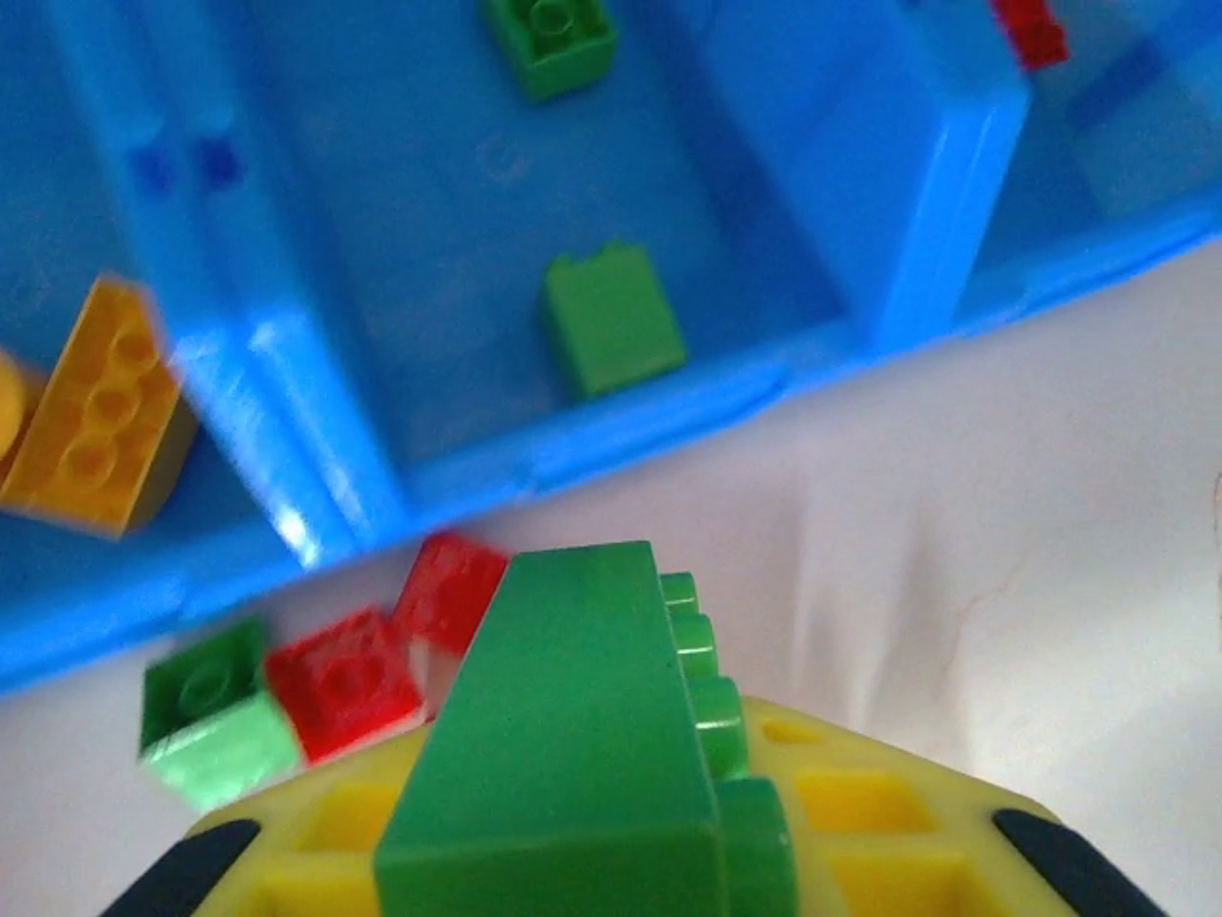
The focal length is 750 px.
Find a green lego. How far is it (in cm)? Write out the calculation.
Pixel: (214, 726)
Opposite edges: (140, 757), (269, 696)
Size in pixels = √((269 - 140)² + (757 - 696)²) = 143 px
Actual size ≈ 3.3 cm
Depth = focal length · actual size / size in pixels = 750 · 3.3 / 143 = 17.3 cm
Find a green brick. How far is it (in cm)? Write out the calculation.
Pixel: (558, 42)
Opposite edges: (503, 50), (613, 50)
Size in pixels = 613 - 503 = 110 px
Actual size ≈ 3.7 cm
Depth = focal length · actual size / size in pixels = 750 · 3.7 / 110 = 25.2 cm
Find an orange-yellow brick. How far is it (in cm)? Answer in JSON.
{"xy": [100, 459], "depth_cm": 19.6}
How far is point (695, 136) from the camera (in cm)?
25.3
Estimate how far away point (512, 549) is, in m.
0.233
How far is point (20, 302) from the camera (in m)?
0.220
